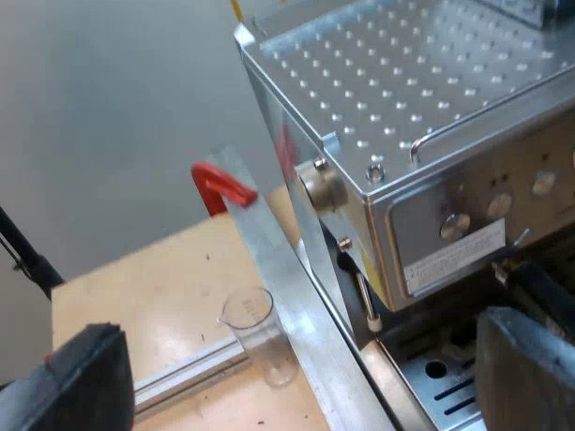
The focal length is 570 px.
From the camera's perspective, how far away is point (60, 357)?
98mm

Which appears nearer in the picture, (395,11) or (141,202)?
(395,11)

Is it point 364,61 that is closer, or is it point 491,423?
point 491,423

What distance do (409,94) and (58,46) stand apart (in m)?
1.003

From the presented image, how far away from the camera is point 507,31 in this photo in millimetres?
372

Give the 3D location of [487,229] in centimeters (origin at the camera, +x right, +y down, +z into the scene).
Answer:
(12.1, 0.8, 34.5)

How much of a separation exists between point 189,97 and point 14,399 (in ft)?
4.193

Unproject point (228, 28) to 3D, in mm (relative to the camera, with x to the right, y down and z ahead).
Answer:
(-130, -412, 1270)

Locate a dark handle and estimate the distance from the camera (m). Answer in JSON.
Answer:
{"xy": [548, 288], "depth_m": 0.369}

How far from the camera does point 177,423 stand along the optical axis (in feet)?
1.993

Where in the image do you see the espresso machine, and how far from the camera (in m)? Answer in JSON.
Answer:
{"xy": [407, 93], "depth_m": 0.353}

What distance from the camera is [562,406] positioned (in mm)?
85

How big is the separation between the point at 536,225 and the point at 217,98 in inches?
42.10

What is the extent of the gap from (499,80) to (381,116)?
0.233 feet

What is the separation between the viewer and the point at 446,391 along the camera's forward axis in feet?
1.614

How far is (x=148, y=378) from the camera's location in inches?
24.65

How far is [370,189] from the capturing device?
0.302 metres

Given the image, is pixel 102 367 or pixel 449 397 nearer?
pixel 102 367

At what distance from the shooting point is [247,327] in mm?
529
